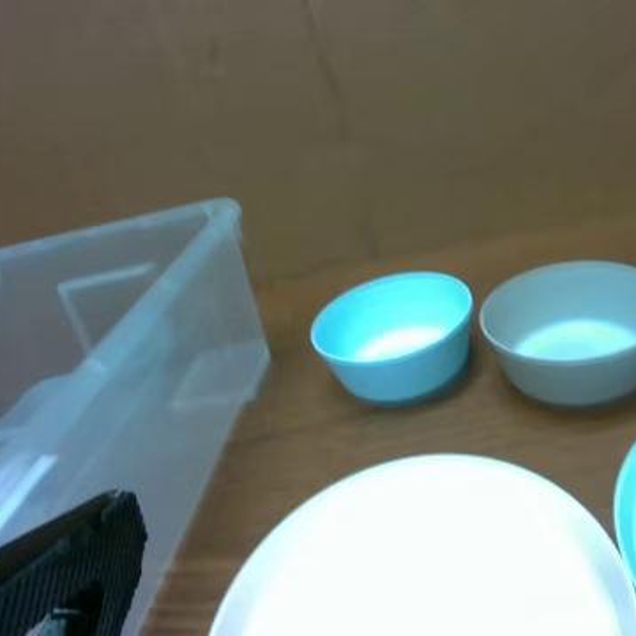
quick one: does the container located at (575, 318) move right or left to get to the plate located at (440, 546)?
left
Down or up in the picture: which way must the plate located at (440, 546) go to end up at the blue bowl located at (389, 334)?
up
Seen from the camera, does the container located at (575, 318) have to move closer or farther to get over to the plate located at (440, 546)?
closer
In the frame, are the jaws right or left of the blue bowl located at (389, 334)?
right
Which direction in the image, down or up, should the container located at (575, 318) be moved toward the plate located at (440, 546)?
down
Which is true of the blue bowl located at (389, 334) compared with the plate located at (440, 546): it is farther from the camera, or it is closer to the camera?
farther
